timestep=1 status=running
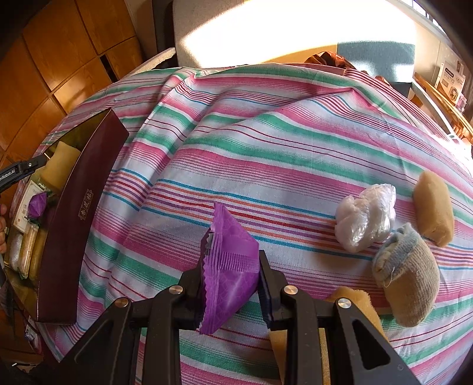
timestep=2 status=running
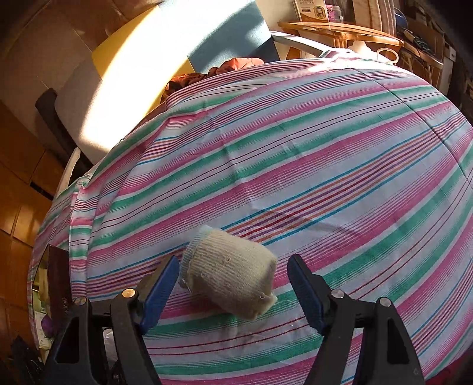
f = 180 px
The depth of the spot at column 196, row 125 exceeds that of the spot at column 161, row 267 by 17.3 cm.
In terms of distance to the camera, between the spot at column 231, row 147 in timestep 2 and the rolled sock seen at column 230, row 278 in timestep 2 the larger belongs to the spot at column 231, row 147 in timestep 2.
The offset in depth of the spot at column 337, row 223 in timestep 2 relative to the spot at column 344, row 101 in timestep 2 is -5.9 cm.
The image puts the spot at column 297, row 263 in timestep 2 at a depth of 10.0 cm.
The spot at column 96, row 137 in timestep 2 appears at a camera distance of 71.5 cm.
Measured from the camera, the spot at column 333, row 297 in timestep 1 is 10.0 cm away.
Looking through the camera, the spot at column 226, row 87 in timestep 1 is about 25.0 cm away.
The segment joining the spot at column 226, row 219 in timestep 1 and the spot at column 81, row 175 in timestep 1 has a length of 17.3 cm.
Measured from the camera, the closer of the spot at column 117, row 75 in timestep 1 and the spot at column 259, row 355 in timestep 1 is the spot at column 259, row 355 in timestep 1.
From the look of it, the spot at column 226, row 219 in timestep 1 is 8.8 cm from the camera.
